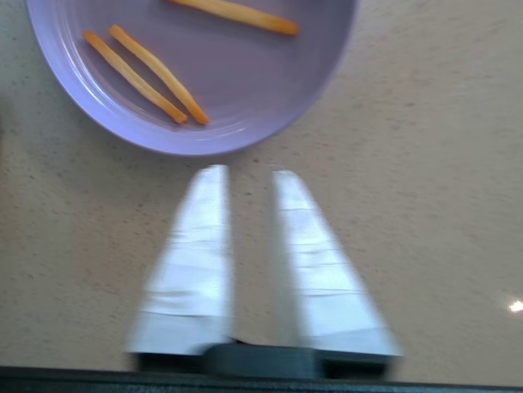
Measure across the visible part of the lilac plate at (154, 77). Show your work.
Actual span: about 17.0 cm
Opposite edges: (57, 77), (329, 77)
Apparent span = 329 - 57 = 272 px
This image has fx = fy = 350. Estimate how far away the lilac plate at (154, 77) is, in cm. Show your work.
Distance = focal length * actual span / apparent span = 350 * 17.0 / 272 = 21.9 cm
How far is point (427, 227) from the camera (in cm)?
26.9
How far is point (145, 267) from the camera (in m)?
0.275
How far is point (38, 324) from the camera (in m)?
0.286
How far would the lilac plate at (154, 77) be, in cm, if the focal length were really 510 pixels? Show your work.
Distance = focal length * actual span / apparent span = 510 * 17.0 / 272 = 31.9 cm
